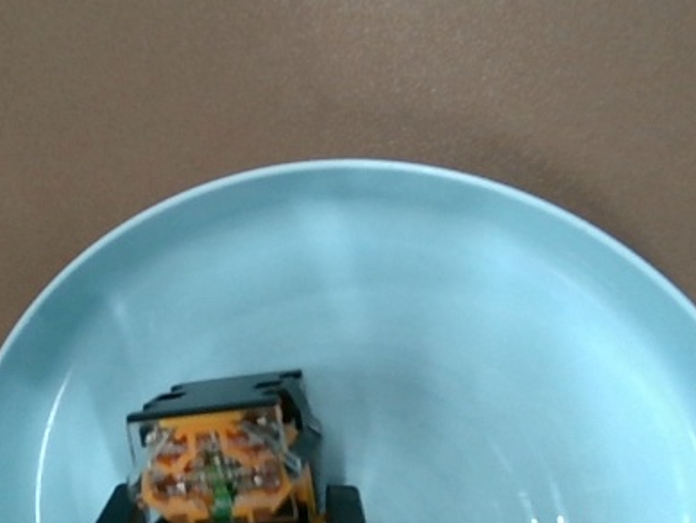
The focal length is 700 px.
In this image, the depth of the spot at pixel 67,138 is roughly 16.3 cm.
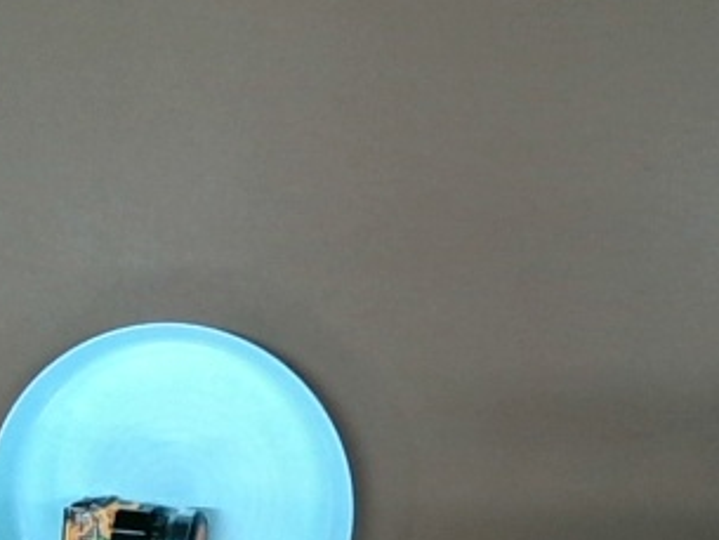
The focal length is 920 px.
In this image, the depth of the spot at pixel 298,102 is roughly 47.3 cm.
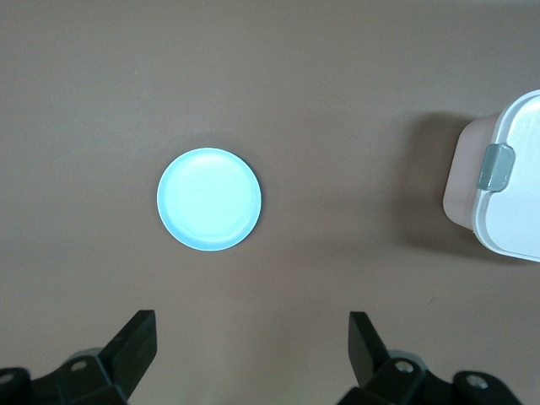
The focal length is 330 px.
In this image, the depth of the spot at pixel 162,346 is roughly 63.9 cm.
